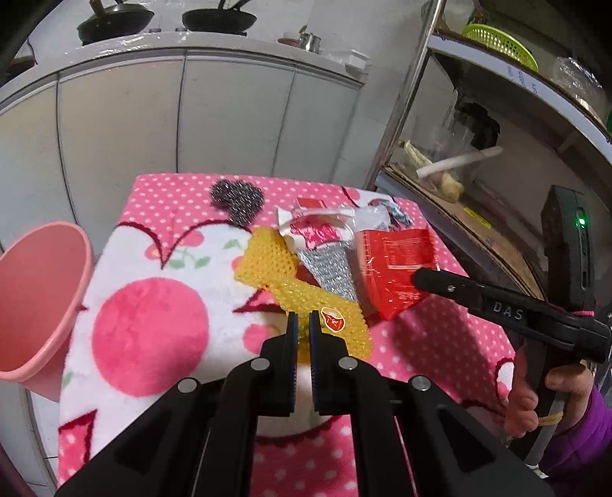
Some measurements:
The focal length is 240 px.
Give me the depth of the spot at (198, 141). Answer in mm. 640 millimeters.
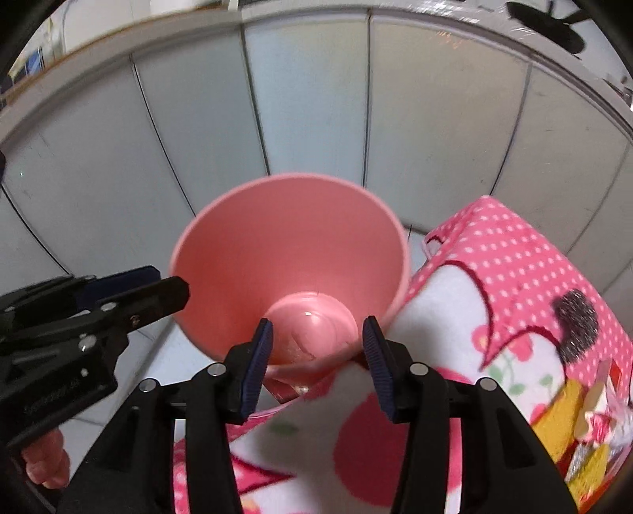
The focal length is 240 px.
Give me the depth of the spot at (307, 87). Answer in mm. 564 millimeters.
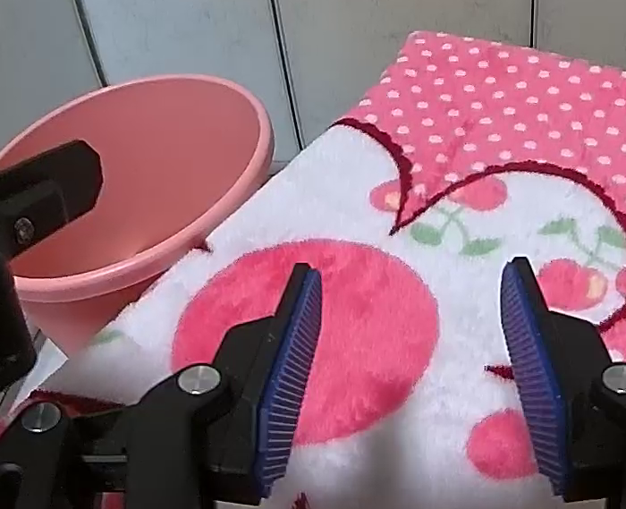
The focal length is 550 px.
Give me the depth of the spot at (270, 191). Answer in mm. 289 millimeters.
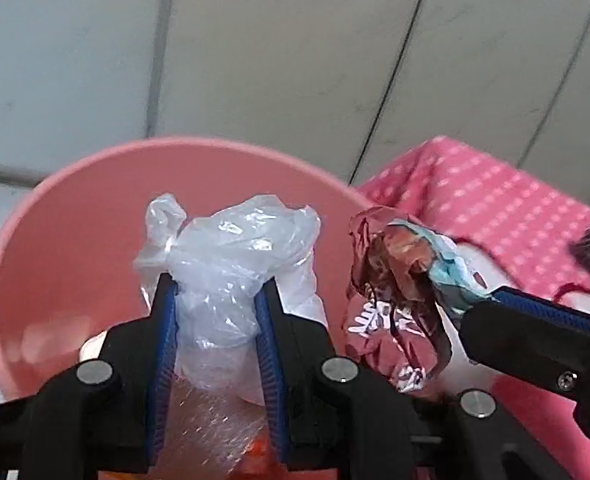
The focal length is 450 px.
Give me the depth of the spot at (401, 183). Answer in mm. 388 millimeters.
